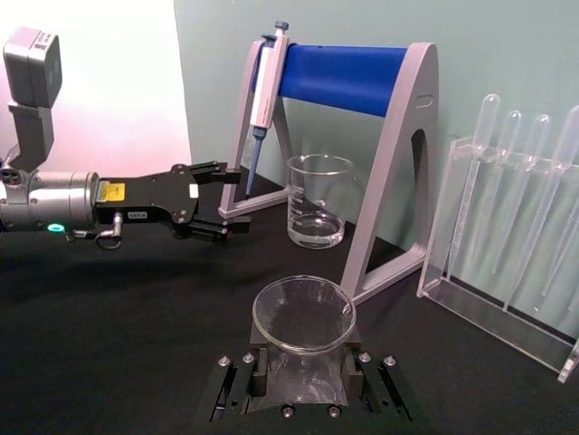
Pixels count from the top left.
What is the distance between the camera and pixel (x=250, y=133)? Use cm.

59

Pixel (x=193, y=117) and pixel (x=133, y=343): which is further from the camera?

pixel (x=193, y=117)

How much farther away does pixel (x=330, y=252) sit than pixel (x=176, y=165)? Use cm.

12

Between pixel (x=202, y=181) and pixel (x=513, y=157), which is at greater depth?

pixel (x=202, y=181)

